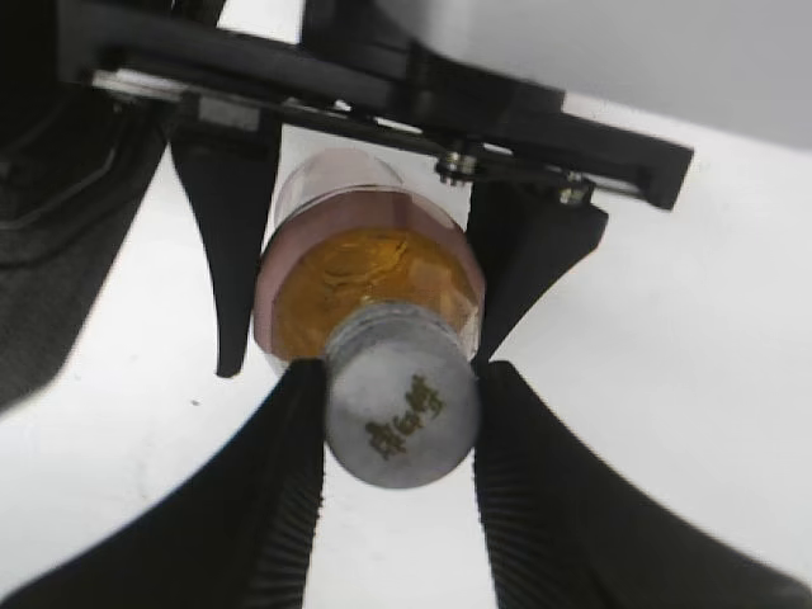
1. Where do I need to move, side to side and up and down, to be pointing at the ribbed grey-white screw cap at (402,406)? Report lengths in centimeters. Leave out the unit. Use signs: + is right and down.
[0.0, -0.8]
2. How much distance separates the camera from the ribbed grey-white screw cap at (402,406)? Report lengths in centimeters. Leave out the unit.
11.0
